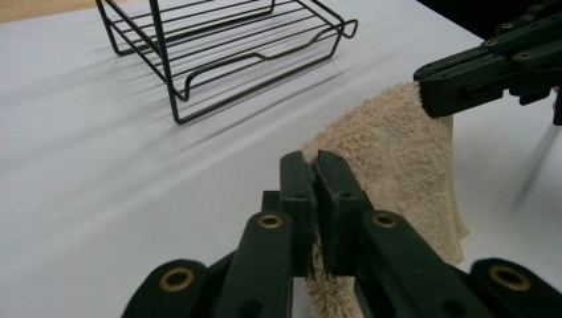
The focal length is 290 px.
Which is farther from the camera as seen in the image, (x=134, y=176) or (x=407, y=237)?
(x=134, y=176)

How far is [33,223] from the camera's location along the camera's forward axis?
0.171 m

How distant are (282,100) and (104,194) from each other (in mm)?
168

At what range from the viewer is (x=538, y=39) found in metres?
0.163

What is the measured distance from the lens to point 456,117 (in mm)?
309

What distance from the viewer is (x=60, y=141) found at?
0.207m

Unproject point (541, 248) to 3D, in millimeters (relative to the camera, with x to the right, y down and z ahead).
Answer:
(206, 71, 226)

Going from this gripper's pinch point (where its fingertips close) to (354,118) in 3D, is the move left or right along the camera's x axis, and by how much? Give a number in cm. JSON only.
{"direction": "right", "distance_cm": 2.5}

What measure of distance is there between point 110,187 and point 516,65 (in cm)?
24.8

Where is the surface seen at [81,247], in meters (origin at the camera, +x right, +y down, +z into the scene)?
(-0.118, 0.052, 0.168)

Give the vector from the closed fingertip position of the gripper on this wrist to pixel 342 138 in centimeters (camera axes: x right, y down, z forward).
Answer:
(1.7, -1.6, 1.0)

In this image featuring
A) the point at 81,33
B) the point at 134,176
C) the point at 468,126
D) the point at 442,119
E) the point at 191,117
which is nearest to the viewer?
the point at 442,119

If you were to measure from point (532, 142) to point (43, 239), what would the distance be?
43.6cm

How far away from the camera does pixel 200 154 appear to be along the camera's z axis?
0.731ft

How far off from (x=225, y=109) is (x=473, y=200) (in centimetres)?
22.8

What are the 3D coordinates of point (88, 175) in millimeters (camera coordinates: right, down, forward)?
(-132, 11, 195)

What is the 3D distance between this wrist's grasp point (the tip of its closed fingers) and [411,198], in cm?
8.0

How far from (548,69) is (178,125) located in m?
0.234

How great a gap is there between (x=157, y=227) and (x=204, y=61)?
17.8cm

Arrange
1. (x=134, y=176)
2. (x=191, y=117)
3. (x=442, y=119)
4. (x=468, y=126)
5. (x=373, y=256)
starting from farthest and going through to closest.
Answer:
(x=468, y=126) > (x=191, y=117) > (x=134, y=176) > (x=442, y=119) > (x=373, y=256)

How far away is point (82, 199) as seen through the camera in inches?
7.29

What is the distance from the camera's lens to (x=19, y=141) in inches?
7.92

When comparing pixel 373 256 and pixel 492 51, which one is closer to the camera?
pixel 373 256

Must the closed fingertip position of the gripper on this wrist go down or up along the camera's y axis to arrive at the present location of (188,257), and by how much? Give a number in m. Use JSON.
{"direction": "down", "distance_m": 0.053}

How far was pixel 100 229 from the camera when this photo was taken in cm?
17.6

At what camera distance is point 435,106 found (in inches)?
6.15
